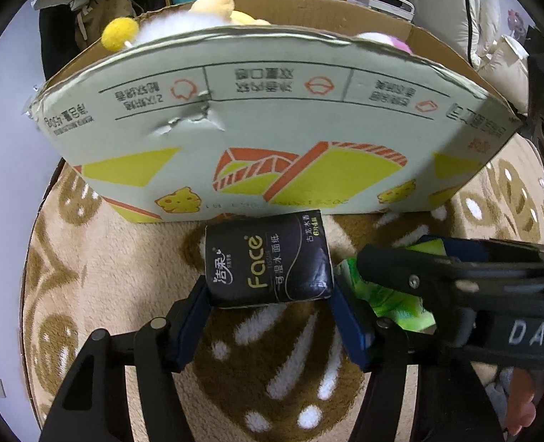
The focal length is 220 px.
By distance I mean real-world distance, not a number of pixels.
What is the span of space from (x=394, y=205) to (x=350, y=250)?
0.142 feet

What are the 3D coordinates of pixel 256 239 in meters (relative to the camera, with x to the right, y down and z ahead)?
(-0.008, 0.009, 0.109)

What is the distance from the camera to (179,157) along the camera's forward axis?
7.7 centimetres

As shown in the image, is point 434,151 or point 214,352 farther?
point 214,352

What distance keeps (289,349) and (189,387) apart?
0.067m

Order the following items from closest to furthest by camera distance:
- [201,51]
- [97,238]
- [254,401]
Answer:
[201,51], [254,401], [97,238]

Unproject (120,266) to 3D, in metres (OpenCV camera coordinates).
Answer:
(-0.107, 0.032, 0.126)

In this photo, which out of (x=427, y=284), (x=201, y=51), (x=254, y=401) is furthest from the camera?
(x=254, y=401)

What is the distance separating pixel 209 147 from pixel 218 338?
0.334ft

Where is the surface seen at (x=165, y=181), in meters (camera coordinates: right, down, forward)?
(-0.048, -0.018, 0.091)

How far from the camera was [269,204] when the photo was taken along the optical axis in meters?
0.118

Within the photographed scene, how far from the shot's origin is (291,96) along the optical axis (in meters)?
0.057

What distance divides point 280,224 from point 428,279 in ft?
0.241

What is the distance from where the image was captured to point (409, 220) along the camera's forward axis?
148mm

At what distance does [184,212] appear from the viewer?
0.120m

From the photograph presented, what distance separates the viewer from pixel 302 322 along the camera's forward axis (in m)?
0.116

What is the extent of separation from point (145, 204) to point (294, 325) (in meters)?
0.109

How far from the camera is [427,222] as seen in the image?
14.7 cm

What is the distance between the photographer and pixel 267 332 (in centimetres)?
11.3

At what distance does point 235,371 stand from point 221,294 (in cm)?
5.0

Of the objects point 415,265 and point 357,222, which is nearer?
point 415,265

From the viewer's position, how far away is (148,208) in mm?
112

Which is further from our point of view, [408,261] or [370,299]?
[370,299]
